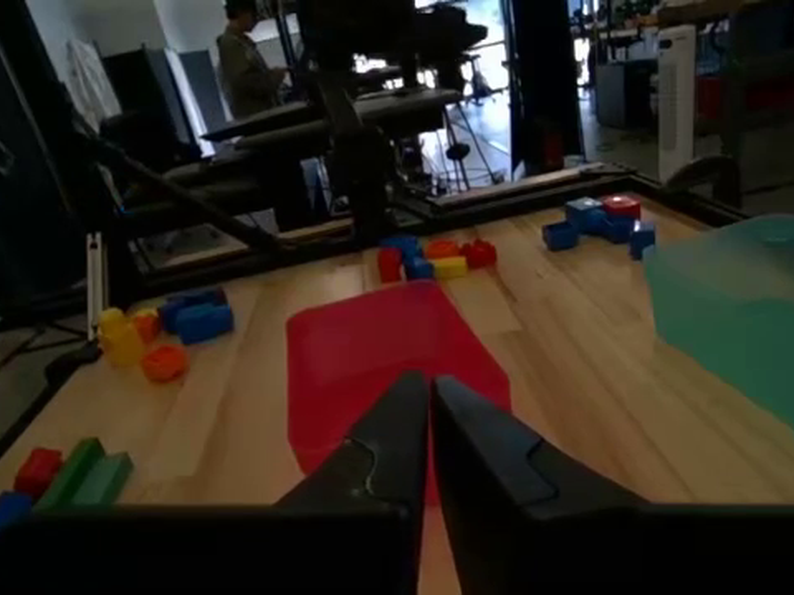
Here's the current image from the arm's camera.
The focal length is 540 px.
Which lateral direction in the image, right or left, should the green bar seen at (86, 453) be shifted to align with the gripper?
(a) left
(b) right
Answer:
(b) right
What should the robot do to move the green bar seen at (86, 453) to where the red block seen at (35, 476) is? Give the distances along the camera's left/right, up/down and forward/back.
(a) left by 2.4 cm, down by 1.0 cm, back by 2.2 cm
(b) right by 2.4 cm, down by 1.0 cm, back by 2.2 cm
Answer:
(a) left by 2.4 cm, down by 1.0 cm, back by 2.2 cm
